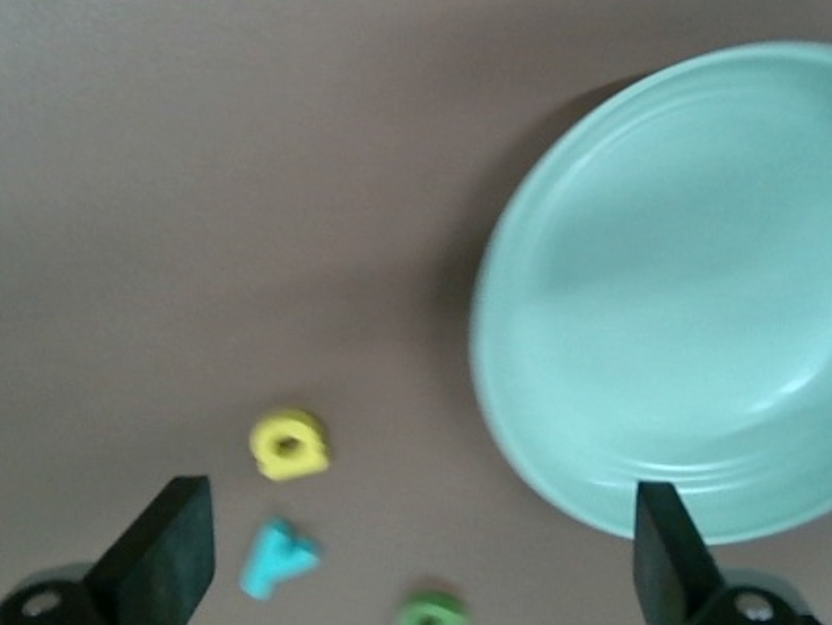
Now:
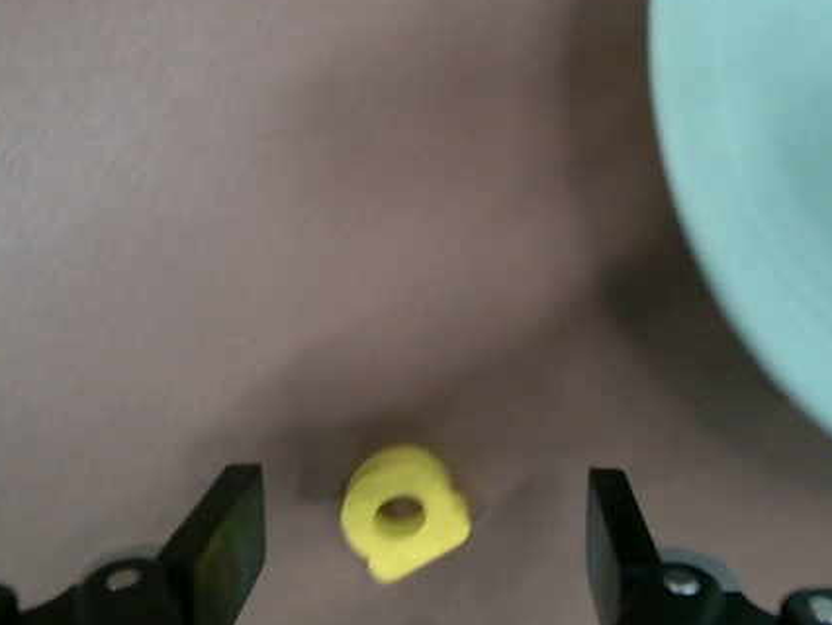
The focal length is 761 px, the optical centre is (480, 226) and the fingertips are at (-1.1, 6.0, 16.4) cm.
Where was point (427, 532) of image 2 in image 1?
[303, 460]
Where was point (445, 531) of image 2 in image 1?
[314, 463]
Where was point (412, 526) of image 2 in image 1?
[294, 454]
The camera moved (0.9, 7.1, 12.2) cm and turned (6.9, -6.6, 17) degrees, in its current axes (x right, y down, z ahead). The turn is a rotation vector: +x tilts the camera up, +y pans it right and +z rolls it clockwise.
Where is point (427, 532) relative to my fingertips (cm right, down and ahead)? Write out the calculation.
Same point in image 1: (303, 460)
Lens distortion: small
With the camera's turn undone = (303, 460) rotated by (-6.9, 6.6, -17) degrees = (478, 590)
Parallax in y = 590 − 532 = 58 px
Pixels from centre = 590 − 226 = 364 px
Depth = (focal length × move down − pixels from centre × move ahead) ÷ parallax = (761 × 7.1 − 364 × 12.2) ÷ 58 = (5403.1 − 4440.8) ÷ 58 = 962.3 ÷ 58 = 16.6 cm
Right of the camera = (x − centre x) × depth ÷ focal length = (427 − 480) × 16.6 ÷ 761 = -1.2 cm
Down from the camera = (y − centre y) × depth ÷ focal length = (532 − 226) × 16.6 ÷ 761 = 6.7 cm
Offset = (right, down, depth) − fingertips = (-1.2, 6.7, 16.6) − (-1.1, 6.0, 16.4) = (-0.1, 0.7, 0.2) cm
Between the fingers? yes
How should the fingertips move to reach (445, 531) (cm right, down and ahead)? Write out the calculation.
Same point in image 1: (314, 463)
Lens distortion: small
With the camera's turn undone = (314, 463) rotated by (-6.9, 6.6, -17) degrees = (489, 590)
Parallax in y = 590 − 531 = 59 px
Pixels from centre = 590 − 226 = 364 px
Depth = (focal length × move down − pixels from centre × move ahead) ÷ parallax = (761 × 7.1 − 364 × 12.2) ÷ 59 = (5403.1 − 4440.8) ÷ 59 = 962.3 ÷ 59 = 16.3 cm
Right of the camera = (x − centre x) × depth ÷ focal length = (445 − 480) × 16.3 ÷ 761 = -0.7 cm
Down from the camera = (y − centre y) × depth ÷ focal length = (531 − 226) × 16.3 ÷ 761 = 6.5 cm
Offset = (right, down, depth) − fingertips = (-0.7, 6.5, 16.3) − (-1.1, 6.0, 16.4) = (0.4, 0.5, -0.1) cm
Between the fingers? yes
